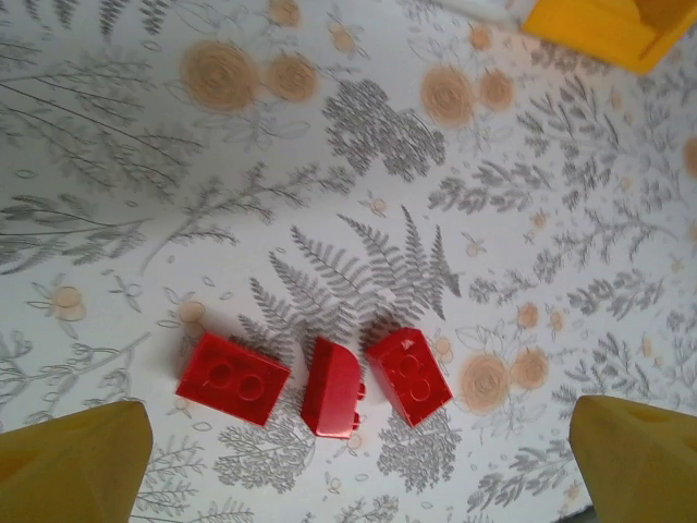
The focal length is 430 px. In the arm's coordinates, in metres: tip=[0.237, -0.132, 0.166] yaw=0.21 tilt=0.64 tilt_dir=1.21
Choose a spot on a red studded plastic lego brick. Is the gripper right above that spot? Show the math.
Red studded plastic lego brick: at (229, 378)
Where the gripper would land: (256, 345)
Gap right in the picture ≈ -0.016 m
Gap up in the picture ≈ -0.013 m
Picture right, in the arm's axes = (cos(yaw), sin(yaw)) = (cos(0.21), sin(0.21)) = (0.978, 0.208)
Picture up, in the arm's axes = (-sin(yaw), cos(yaw)) = (-0.208, 0.978)
Move = gap right × picture right + gap up × picture up = -0.016 × (0.978, 0.208) + (-0.013) × (-0.208, 0.978) = (-0.013, -0.016) m
Target = tip + move = (0.237, -0.132) + (-0.013, -0.016) = (0.224, -0.148) m
Distance to move = √((-0.013)² + (-0.016)²) = 0.021 m
Lined up (within 0.02 m)? 0.021 ≥ 0.02, so no
